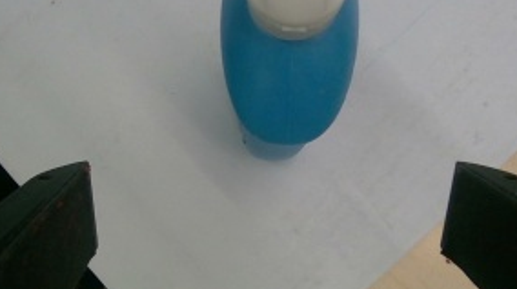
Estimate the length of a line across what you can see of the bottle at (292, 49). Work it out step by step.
Physical span ≈ 5.1 cm
Edges: (221, 49), (355, 49)
Apparent span = 355 - 221 = 134 px
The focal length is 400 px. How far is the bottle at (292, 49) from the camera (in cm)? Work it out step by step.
Depth = focal length * physical span / apparent span = 400 * 5.1 / 134 = 15.2 cm
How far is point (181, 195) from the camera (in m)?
0.311
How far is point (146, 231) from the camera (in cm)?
31.1
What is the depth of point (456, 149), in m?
0.297
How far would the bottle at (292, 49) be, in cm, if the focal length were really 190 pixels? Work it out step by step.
Depth = focal length * physical span / apparent span = 190 * 5.1 / 134 = 7.2 cm
